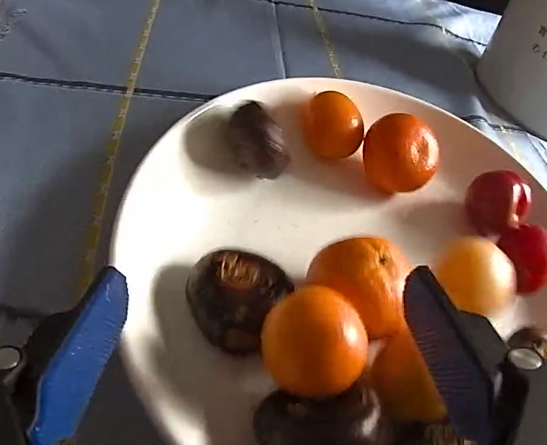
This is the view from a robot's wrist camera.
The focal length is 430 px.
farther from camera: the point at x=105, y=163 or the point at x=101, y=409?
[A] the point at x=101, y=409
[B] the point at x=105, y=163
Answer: B
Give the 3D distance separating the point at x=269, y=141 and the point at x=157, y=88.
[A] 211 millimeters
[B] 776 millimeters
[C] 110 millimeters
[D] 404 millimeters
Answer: C
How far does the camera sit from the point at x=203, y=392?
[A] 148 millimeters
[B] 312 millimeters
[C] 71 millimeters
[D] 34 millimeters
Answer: A
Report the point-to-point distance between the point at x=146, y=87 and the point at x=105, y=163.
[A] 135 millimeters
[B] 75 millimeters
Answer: B
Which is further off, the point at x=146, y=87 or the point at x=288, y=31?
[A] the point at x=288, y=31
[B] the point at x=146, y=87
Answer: A
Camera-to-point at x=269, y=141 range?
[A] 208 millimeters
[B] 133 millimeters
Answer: A
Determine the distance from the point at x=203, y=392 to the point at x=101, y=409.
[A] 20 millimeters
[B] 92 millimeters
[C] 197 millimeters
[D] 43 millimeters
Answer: D
